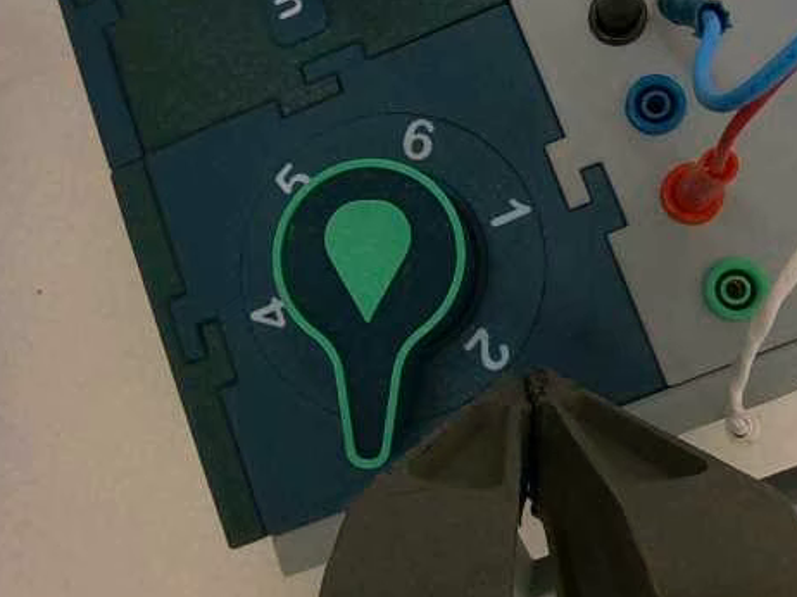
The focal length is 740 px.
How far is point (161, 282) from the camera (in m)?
0.180
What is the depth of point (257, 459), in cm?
17.3
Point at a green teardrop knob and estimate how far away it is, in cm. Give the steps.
Location: (371, 295)
Opposite edges: (310, 336), (466, 271)
Size in the image = √((466 - 310)² + (336 - 271)²) = 169 px
Physical size ≈ 3.5 cm
Depth = focal length × physical size / size in the image = 740 × 3.5 / 169 = 15.3 cm
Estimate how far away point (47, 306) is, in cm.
28.0
